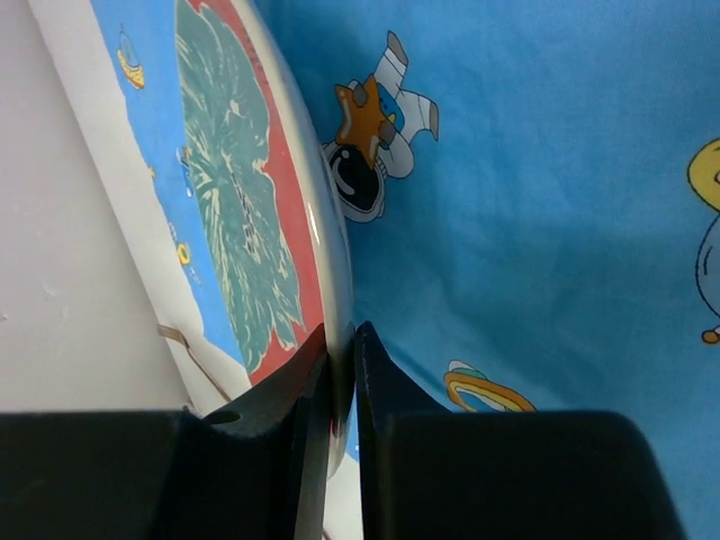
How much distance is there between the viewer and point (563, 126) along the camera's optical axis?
10.7 centimetres

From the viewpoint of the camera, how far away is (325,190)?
0.395 ft

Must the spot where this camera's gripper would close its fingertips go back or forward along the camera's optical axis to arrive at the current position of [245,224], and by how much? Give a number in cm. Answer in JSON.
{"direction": "forward", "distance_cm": 8.7}

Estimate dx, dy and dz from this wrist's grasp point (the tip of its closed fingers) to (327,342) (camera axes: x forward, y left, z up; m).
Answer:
(-0.027, 0.004, 0.000)

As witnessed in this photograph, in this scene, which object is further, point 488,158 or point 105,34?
point 105,34

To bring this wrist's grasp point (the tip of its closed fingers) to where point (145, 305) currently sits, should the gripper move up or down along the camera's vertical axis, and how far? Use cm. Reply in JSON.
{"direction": "down", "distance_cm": 3.3}

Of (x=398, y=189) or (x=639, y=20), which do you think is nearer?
(x=639, y=20)

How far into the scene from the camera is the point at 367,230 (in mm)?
185

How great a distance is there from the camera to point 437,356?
0.596 feet

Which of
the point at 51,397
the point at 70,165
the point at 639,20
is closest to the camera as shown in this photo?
the point at 639,20

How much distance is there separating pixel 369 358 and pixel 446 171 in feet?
0.218

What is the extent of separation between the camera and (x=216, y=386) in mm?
576

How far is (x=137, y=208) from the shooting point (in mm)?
532

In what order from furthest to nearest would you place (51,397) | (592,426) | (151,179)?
(51,397) → (151,179) → (592,426)

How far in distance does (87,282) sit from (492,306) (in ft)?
2.255

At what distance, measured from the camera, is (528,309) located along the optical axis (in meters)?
0.135

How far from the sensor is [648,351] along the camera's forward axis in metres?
0.111

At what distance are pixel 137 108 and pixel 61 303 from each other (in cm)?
41.2

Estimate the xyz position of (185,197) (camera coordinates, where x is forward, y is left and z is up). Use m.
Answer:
(0.371, 0.149, 0.063)

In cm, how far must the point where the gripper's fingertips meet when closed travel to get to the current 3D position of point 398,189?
5.4

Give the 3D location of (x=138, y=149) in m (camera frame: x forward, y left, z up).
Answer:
(0.427, 0.216, 0.120)

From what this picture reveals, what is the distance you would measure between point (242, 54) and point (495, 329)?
13.5 centimetres

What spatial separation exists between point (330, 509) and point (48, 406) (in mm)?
519

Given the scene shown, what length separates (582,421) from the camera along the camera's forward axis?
33 mm

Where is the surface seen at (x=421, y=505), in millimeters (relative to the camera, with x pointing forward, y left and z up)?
(30, -4, -16)

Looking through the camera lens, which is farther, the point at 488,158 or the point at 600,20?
the point at 488,158

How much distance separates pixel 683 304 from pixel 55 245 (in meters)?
0.732
